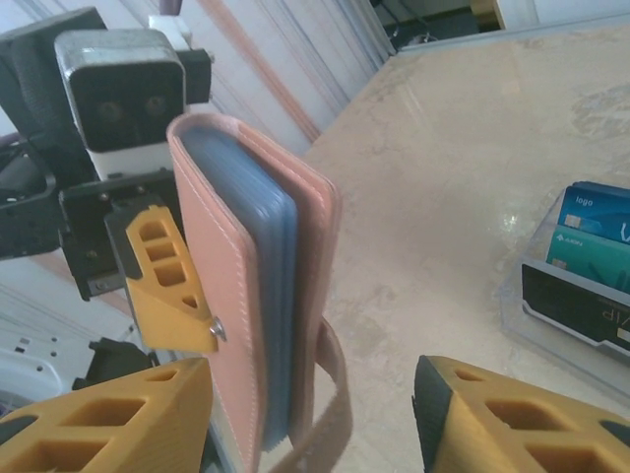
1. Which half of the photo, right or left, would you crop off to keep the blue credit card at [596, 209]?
Left
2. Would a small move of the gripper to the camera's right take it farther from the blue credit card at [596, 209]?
No
